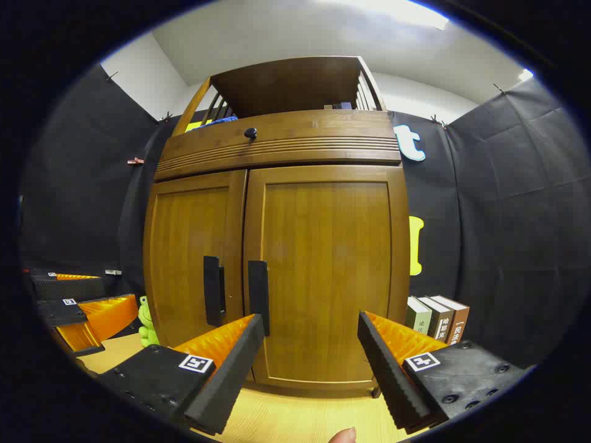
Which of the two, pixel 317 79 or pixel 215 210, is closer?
pixel 215 210

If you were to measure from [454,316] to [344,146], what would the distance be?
48.2 centimetres

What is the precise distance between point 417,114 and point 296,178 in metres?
1.368

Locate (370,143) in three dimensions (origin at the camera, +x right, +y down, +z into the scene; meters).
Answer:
(0.140, -0.169, 0.328)

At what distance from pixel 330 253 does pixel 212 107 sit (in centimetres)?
79.2

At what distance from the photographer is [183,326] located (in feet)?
1.057

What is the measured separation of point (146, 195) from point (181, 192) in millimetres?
813

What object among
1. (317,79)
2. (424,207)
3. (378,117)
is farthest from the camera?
(424,207)

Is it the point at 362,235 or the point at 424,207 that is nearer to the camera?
the point at 362,235

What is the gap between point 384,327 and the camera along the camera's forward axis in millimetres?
107

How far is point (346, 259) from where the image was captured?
0.293 metres

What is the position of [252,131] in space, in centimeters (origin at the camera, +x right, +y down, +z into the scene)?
(-8.9, -20.6, 35.8)

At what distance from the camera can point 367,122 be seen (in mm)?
342

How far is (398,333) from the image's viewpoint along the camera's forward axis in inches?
3.68

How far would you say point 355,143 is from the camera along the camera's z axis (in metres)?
0.334

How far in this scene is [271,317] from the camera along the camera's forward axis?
0.983 ft

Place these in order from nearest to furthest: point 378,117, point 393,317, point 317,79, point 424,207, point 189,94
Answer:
point 393,317, point 378,117, point 317,79, point 424,207, point 189,94

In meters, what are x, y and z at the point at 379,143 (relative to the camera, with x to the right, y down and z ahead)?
(0.158, -0.172, 0.326)

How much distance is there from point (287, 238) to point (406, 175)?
89.2 centimetres

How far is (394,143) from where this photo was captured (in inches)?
12.63

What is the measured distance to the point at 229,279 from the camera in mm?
319

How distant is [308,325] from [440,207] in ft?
3.228
